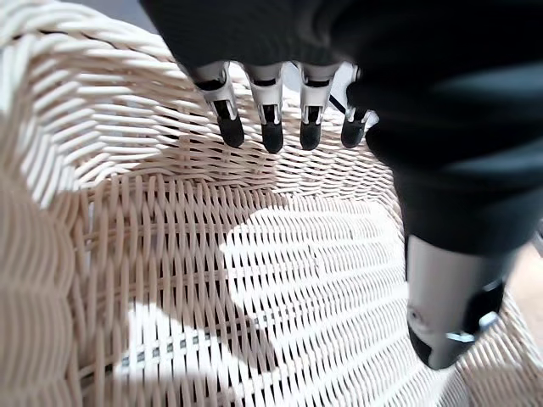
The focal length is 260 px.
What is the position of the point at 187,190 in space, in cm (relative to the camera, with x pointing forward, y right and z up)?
(16.1, -5.6, 1.7)

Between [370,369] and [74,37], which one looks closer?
[74,37]

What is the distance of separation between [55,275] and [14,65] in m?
0.07

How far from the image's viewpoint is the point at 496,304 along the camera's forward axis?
0.216 feet

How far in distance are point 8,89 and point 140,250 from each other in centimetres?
7.6

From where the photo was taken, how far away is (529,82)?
0.04 meters

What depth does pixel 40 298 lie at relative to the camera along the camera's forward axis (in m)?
0.09

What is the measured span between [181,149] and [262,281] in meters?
0.09

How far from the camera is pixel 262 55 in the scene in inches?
2.77

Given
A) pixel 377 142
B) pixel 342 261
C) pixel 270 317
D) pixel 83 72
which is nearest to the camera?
pixel 377 142

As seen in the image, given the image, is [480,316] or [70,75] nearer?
[480,316]

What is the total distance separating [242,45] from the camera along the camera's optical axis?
0.07 meters

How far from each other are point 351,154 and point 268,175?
0.07 metres

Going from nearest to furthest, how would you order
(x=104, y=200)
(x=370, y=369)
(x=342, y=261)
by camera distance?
(x=104, y=200) → (x=370, y=369) → (x=342, y=261)

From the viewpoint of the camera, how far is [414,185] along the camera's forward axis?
0.06 m

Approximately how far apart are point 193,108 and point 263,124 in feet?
0.12

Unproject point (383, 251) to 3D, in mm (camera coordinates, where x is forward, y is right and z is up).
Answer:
(256, 102, -32)

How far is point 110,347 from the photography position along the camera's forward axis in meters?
0.11

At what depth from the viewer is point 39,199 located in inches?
4.00

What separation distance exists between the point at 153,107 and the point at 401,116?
0.386ft

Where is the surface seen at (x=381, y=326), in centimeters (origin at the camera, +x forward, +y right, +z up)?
(20.9, 8.1, -8.5)

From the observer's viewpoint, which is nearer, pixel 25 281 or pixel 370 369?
pixel 25 281

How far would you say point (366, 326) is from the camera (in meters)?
0.20
